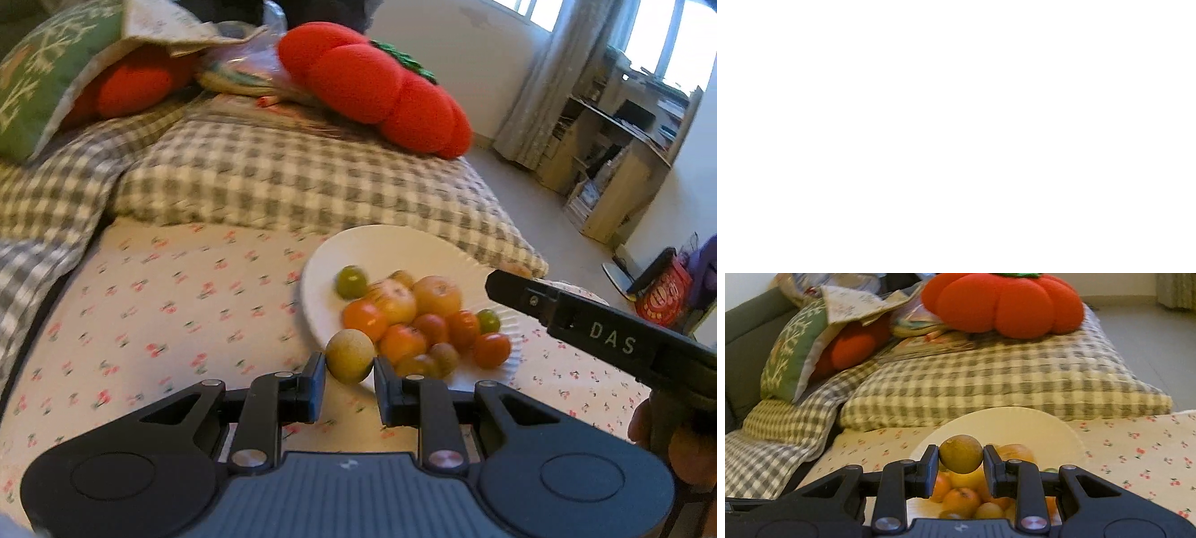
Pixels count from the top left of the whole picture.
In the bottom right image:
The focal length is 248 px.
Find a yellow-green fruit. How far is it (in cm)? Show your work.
Position in the image: (961, 455)
Endpoints: (960, 434), (960, 473)
Apparent size = 473 − 434 = 39 px
Actual size ≈ 2.3 cm
Depth = focal length × actual size / apparent size = 248 × 2.3 / 39 = 14.6 cm
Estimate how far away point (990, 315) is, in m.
0.429
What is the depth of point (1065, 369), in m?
0.356
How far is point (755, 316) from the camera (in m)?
0.714
